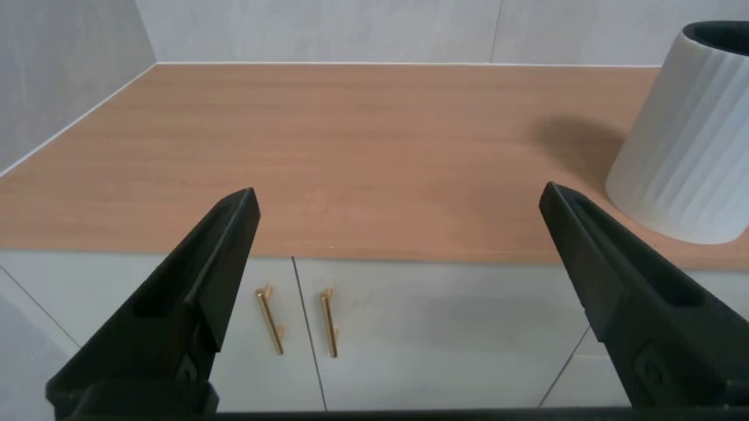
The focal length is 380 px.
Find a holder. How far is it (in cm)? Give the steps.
Location: (691, 129)
Edges: (677, 36), (677, 239)
Span in the image = 239 − 36 = 203 px
Actual span ≈ 22.7 cm
Distance from the camera = focal length × actual span ÷ span in the image = 380 × 22.7 ÷ 203 = 42.5 cm
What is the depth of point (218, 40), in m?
0.904
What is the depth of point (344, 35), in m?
0.890
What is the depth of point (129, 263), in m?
0.489
